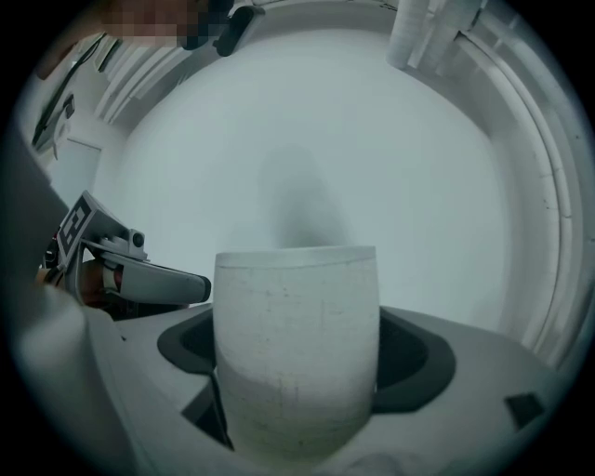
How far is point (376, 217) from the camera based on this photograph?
1.420 feet

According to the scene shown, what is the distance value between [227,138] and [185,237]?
0.480 meters

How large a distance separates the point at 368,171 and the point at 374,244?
252 mm

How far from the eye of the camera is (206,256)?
1.698ft

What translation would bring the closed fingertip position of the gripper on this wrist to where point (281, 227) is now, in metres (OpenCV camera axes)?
(-0.050, -0.077, 0.371)

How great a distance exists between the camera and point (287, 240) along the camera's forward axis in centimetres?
47.5

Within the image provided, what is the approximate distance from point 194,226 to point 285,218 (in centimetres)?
41.0

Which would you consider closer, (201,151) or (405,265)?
(405,265)

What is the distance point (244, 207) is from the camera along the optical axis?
495 mm

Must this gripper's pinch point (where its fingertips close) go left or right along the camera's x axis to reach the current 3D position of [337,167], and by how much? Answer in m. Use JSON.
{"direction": "right", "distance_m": 0.143}

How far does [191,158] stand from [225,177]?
279 mm

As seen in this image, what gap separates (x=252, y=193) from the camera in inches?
19.35

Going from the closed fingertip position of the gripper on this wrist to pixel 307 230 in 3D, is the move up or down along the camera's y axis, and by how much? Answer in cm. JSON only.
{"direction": "up", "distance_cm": 6.7}

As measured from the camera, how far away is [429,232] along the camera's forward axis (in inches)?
15.68

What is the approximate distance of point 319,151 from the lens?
0.461 m

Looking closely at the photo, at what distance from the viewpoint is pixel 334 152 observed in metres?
0.453

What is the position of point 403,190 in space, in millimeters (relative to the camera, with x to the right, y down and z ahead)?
(375, -156, 415)

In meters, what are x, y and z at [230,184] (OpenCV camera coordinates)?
(-0.266, -0.196, 0.505)

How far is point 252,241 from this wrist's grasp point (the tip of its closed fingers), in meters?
0.416

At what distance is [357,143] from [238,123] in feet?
1.697

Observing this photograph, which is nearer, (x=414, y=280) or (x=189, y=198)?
(x=414, y=280)

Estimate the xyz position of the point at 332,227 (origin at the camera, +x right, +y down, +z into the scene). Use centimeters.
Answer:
(11.4, -2.4, 45.7)

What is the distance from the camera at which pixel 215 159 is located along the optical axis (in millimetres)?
520

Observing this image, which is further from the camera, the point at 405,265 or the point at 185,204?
the point at 185,204

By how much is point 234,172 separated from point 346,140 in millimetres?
443
